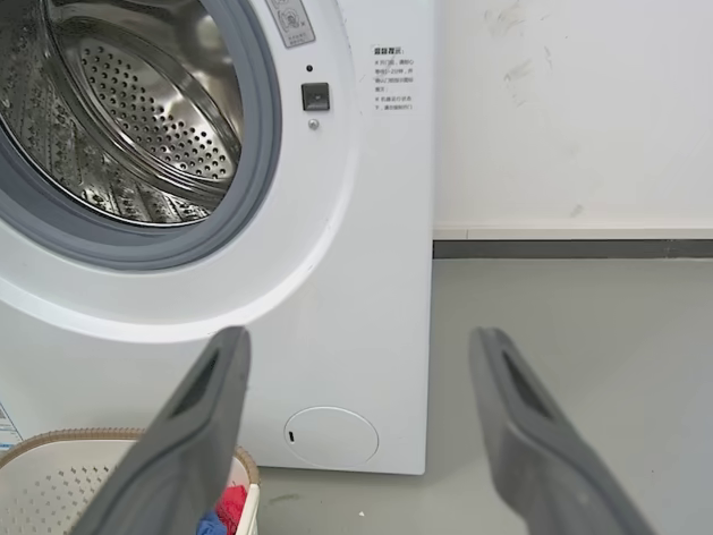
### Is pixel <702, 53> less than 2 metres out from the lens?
yep

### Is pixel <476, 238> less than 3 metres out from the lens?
yep

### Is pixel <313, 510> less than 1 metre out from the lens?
yep

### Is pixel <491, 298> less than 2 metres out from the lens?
yep

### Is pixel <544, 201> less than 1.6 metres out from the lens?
yep

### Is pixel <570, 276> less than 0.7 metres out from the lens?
nope

